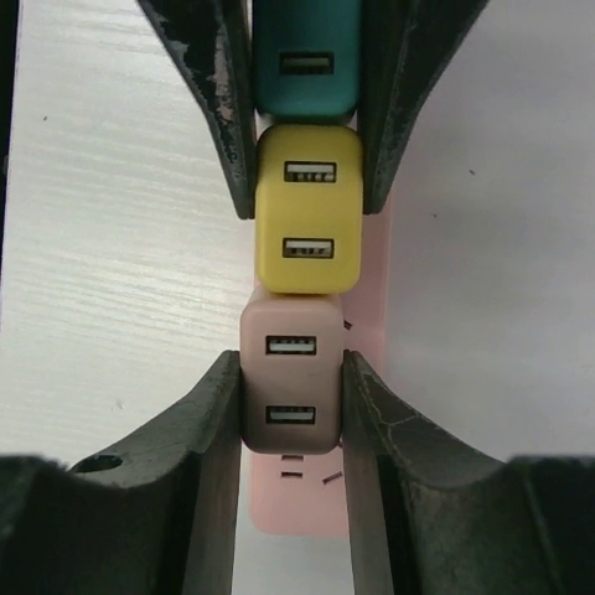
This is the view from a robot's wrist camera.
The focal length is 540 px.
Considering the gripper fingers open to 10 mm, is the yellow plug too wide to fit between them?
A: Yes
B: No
A
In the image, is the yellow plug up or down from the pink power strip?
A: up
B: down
A
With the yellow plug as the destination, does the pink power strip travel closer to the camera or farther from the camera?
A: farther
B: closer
B
